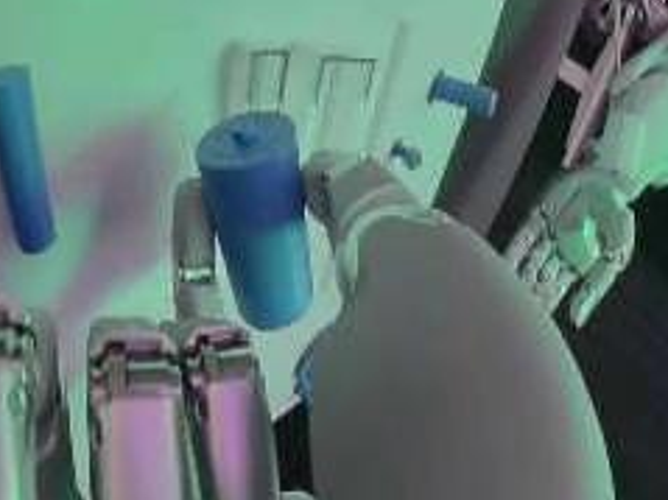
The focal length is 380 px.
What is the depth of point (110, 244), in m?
0.144
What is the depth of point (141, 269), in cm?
16.1
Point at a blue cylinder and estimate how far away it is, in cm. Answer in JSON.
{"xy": [9, 99], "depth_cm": 8.3}
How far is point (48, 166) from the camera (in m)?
0.110
